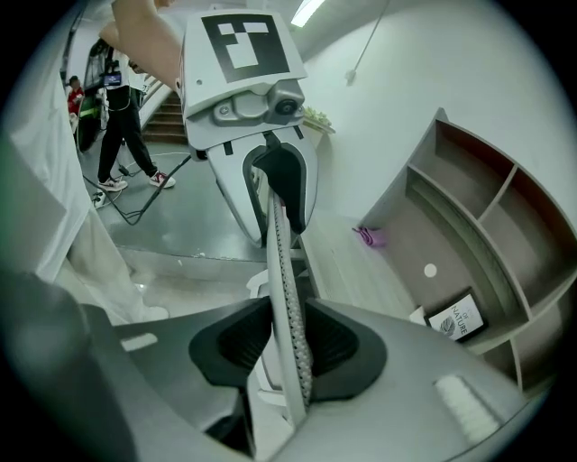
> From where this photo was taken, how far away is the surface at (x=398, y=276)?
Options: 0.28 m | 0.11 m | 0.46 m | 0.17 m
0.46 m
> Compute the norm of the vector from the surface at (x=264, y=162) to the surface at (x=252, y=262).
Options: 0.23 m | 0.74 m | 0.41 m
0.74 m
> In this picture, how far from the camera is the surface at (x=264, y=162)?
Options: 0.15 m | 0.33 m
0.15 m
> I want to know how far the surface at (x=178, y=211) is from the surface at (x=354, y=273).
Options: 0.33 m | 1.15 m | 0.62 m | 2.15 m
1.15 m
> From the camera, how far is the surface at (x=354, y=273)?
Options: 0.38 m | 0.20 m
0.38 m
> Is it the case that the surface at (x=252, y=262) is closer to the camera than the surface at (x=408, y=253)?
Options: Yes | No
No
> Out of the surface at (x=178, y=211) and the surface at (x=289, y=218), which is closer in?
Options: the surface at (x=289, y=218) | the surface at (x=178, y=211)
the surface at (x=289, y=218)
> Using depth, how far is the surface at (x=398, y=276) from the surface at (x=289, y=218)?
Options: 0.32 m | 0.59 m | 0.18 m | 0.10 m
0.59 m
